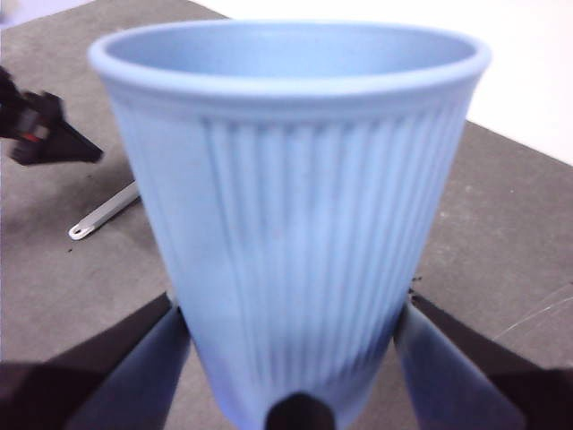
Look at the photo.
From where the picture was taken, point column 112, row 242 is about 18.9 in away.
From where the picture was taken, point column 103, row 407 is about 2.9 in away.
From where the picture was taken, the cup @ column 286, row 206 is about 2.5 in away.
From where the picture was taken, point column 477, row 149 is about 27.8 in away.
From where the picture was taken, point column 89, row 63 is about 28.3 in away.
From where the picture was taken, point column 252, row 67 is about 4.3 in away.
